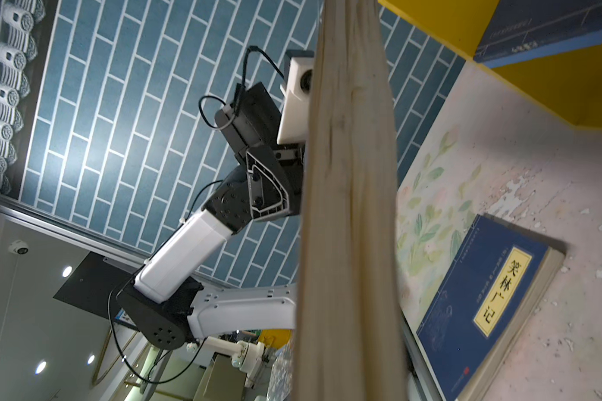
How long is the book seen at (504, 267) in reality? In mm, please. Best guess, 188 mm.
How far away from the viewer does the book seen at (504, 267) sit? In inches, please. Close to 12.8 in.
